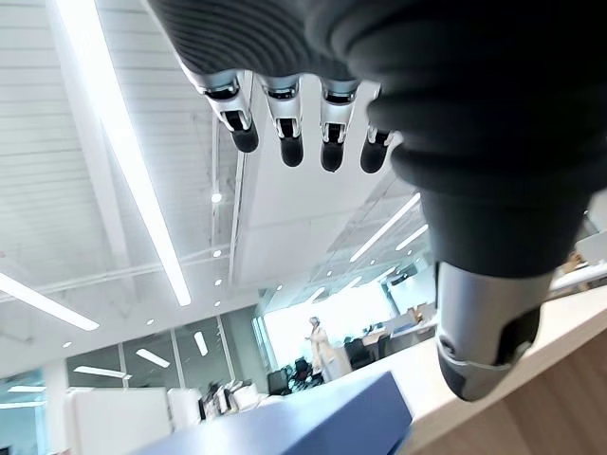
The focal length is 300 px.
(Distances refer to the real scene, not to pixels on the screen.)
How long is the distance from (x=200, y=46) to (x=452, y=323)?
0.315 feet

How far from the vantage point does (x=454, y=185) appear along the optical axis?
56 mm

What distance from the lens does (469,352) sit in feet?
0.258

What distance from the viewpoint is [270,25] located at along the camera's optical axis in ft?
0.219

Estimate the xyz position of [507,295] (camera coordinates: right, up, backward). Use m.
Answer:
(0.043, -0.011, -0.065)

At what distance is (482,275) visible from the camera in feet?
0.214

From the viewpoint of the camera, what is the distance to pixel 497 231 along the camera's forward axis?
0.058 meters

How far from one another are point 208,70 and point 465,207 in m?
0.079

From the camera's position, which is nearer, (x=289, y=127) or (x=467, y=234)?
(x=467, y=234)

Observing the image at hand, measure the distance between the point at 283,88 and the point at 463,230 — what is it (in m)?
0.115

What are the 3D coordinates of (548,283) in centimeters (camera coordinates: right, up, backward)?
(5.1, -0.8, -6.3)

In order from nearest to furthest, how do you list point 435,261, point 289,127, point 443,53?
point 443,53 < point 435,261 < point 289,127

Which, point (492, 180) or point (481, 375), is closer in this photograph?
point (492, 180)

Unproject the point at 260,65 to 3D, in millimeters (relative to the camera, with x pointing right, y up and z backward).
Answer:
(-13, 48, -81)

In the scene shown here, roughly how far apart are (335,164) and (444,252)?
160mm

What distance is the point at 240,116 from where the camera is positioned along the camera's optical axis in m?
0.152

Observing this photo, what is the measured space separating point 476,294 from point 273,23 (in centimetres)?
7.6

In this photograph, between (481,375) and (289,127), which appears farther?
(289,127)

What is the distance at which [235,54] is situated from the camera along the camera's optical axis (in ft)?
0.253

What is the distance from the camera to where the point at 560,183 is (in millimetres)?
49

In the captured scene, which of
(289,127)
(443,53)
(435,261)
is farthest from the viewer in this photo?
(289,127)

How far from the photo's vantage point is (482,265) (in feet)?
0.210

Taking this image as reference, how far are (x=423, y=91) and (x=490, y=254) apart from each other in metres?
0.035
